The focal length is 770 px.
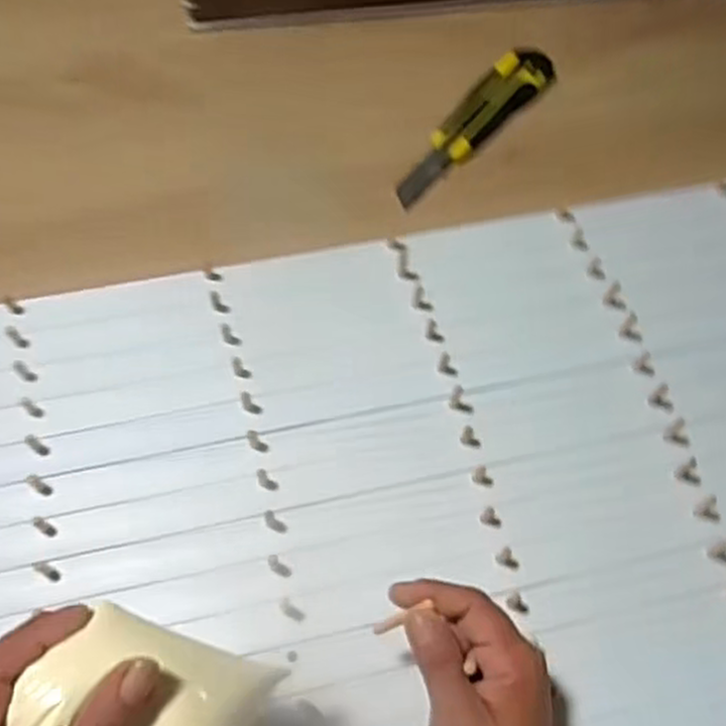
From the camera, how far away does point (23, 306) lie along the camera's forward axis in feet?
1.700

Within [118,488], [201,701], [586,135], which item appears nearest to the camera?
[201,701]

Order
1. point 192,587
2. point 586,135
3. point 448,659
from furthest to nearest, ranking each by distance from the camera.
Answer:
point 586,135
point 192,587
point 448,659

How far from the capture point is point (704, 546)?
453mm

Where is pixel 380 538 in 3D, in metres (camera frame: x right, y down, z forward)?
(0.011, 0.106, 0.457)

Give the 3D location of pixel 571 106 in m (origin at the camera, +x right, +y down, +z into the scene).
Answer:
(0.184, -0.227, 0.685)

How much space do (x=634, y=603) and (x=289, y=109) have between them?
50.3 cm

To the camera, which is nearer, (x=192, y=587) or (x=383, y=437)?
(x=192, y=587)

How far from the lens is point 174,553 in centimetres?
45.2

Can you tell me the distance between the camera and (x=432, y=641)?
0.361m

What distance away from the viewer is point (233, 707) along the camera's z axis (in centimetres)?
32.3

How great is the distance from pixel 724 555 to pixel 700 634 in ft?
0.162

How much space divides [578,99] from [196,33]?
0.346m

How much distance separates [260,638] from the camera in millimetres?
425

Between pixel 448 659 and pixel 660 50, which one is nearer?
pixel 448 659

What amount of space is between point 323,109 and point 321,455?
36.4cm

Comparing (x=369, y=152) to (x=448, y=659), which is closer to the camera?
(x=448, y=659)

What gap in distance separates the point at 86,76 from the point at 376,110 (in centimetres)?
25.3

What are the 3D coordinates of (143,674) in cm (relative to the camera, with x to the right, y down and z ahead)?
(-8.4, 11.9, 29.2)

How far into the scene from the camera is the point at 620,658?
0.456 meters

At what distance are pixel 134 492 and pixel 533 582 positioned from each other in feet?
0.843

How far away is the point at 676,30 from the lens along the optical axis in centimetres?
74.5

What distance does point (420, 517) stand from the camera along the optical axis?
464 mm
